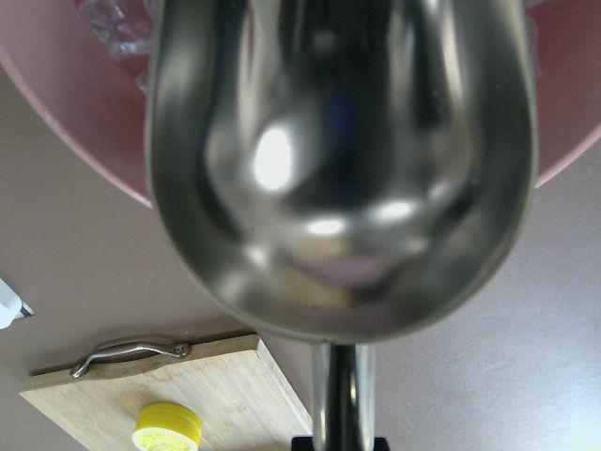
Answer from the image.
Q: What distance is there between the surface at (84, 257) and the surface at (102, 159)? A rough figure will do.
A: ~193 mm
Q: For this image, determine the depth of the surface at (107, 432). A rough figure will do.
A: ~423 mm
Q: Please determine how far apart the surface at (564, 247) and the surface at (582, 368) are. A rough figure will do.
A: ~136 mm
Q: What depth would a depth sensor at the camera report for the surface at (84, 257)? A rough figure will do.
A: ~313 mm
